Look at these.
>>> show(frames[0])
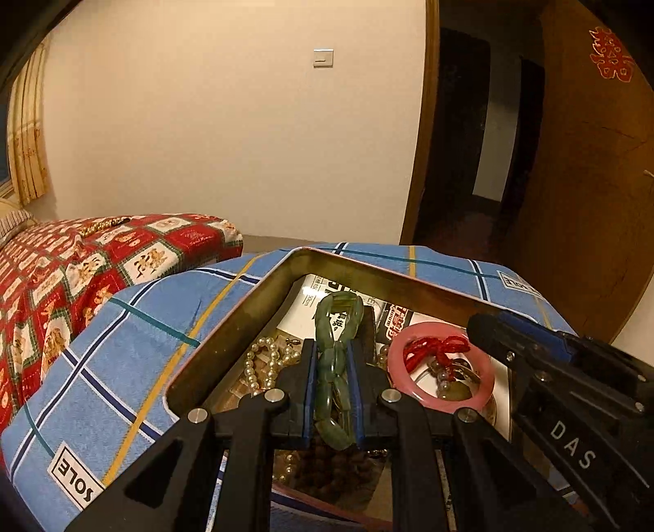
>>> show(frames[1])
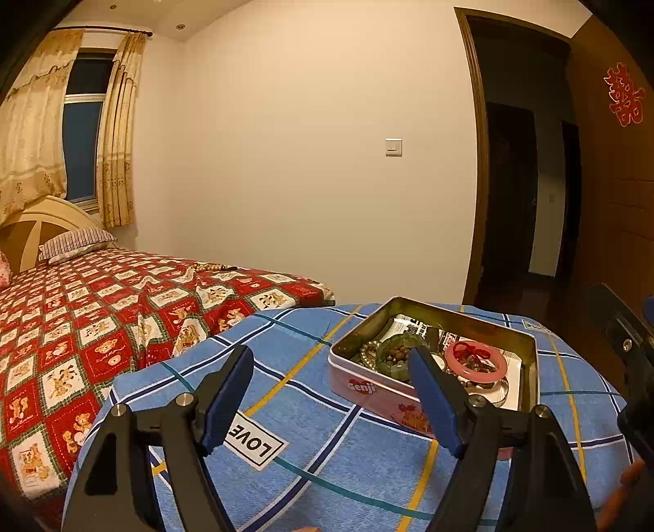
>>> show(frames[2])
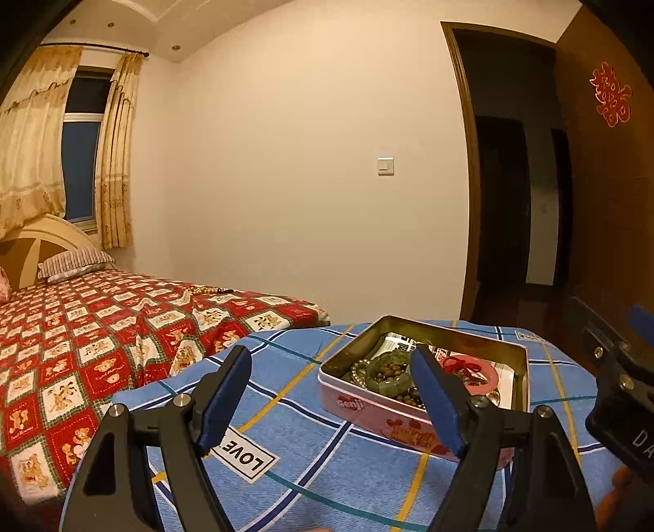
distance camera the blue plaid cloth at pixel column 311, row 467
About 0.16 meters.

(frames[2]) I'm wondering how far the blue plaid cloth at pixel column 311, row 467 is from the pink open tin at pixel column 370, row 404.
About 0.07 meters.

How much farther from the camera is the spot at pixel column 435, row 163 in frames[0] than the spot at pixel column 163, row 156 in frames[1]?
0.60 meters.

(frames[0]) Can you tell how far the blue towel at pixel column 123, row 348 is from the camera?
About 0.15 meters.

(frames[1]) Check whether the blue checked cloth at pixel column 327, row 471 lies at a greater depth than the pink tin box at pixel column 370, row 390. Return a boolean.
False

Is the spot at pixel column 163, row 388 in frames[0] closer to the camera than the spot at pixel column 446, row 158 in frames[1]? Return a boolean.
True

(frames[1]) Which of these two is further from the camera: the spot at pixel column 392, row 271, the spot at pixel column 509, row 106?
The spot at pixel column 509, row 106.

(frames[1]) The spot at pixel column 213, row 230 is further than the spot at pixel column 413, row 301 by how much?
About 1.45 meters.

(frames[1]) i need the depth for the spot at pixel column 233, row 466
About 0.14 meters.

